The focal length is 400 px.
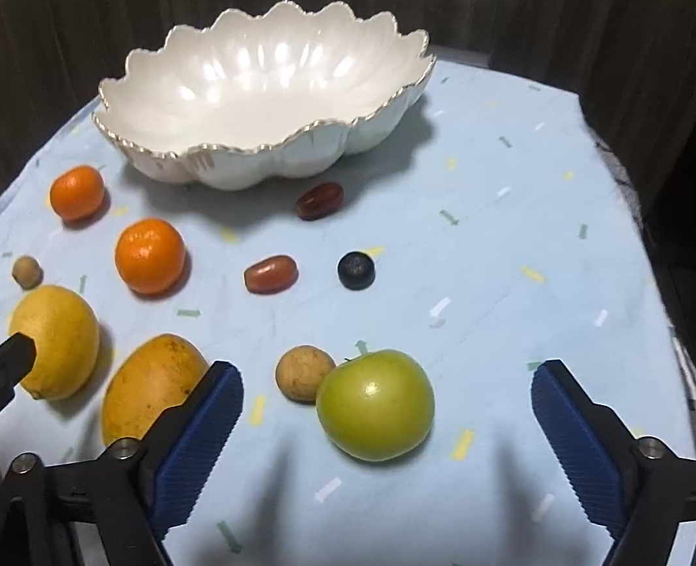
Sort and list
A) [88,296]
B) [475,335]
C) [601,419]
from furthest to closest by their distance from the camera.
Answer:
[88,296]
[475,335]
[601,419]

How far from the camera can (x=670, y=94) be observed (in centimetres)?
47.5

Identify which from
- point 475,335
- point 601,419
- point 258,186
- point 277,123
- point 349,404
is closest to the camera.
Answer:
point 601,419

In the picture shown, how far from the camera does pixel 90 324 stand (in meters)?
0.180

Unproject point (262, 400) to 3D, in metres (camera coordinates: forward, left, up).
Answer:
(0.186, 0.042, -0.057)

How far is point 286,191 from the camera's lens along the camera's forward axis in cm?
27.5

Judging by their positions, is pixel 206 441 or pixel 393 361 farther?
pixel 393 361

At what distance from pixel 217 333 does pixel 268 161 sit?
0.329 feet

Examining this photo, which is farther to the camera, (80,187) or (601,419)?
(80,187)

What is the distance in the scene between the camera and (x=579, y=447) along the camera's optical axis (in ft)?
0.241

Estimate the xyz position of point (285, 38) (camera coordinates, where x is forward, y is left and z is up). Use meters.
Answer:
(0.370, 0.073, 0.259)

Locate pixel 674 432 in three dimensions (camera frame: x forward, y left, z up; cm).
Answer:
(15.0, -16.9, -8.5)

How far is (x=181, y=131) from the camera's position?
0.319 meters

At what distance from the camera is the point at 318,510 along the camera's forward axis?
0.154 meters

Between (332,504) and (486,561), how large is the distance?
0.233 ft

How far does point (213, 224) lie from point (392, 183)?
12.8cm

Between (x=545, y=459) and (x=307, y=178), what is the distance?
235 mm

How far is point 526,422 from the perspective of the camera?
171 mm

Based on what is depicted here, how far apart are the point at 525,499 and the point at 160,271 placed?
8.64 inches

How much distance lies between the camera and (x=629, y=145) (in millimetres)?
589

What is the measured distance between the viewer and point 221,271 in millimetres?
234

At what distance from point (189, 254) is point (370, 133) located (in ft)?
0.457
